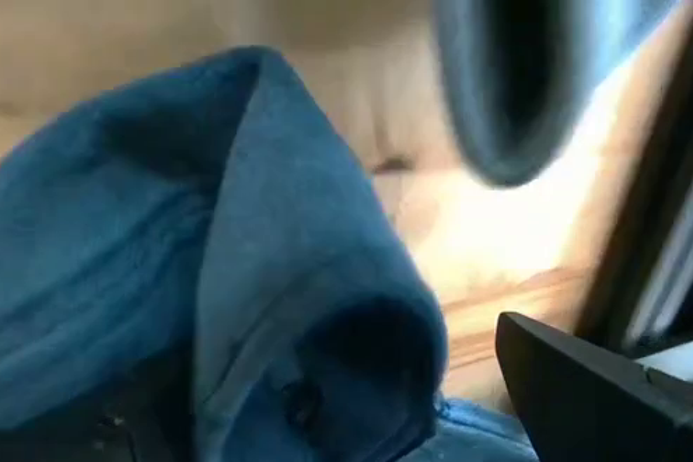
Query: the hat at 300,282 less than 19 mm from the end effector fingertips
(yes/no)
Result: no
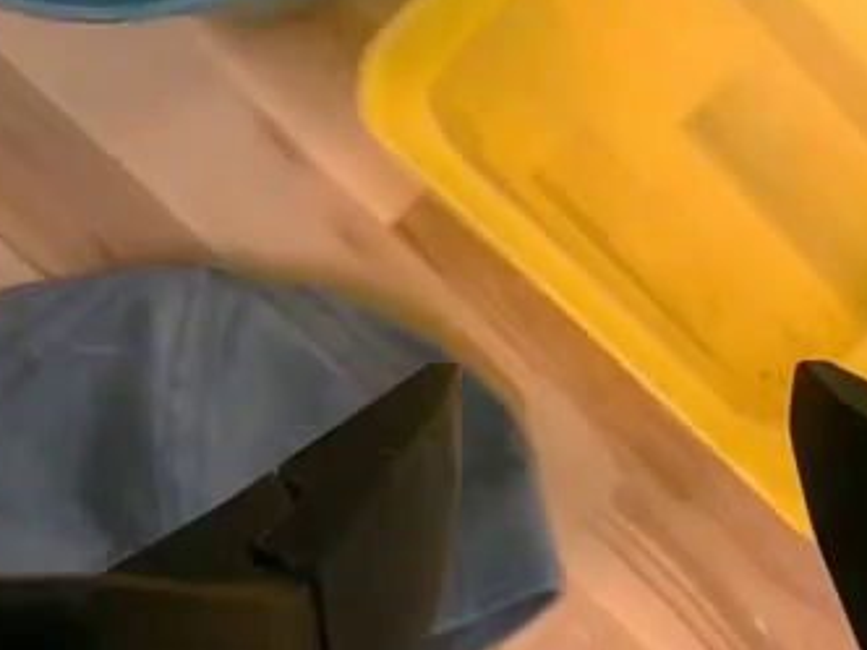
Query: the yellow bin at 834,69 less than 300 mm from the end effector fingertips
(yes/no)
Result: yes
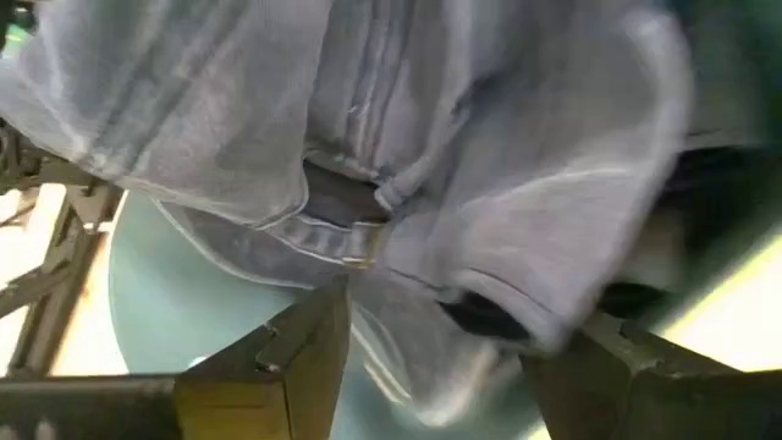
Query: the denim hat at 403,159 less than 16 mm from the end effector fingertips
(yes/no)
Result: no
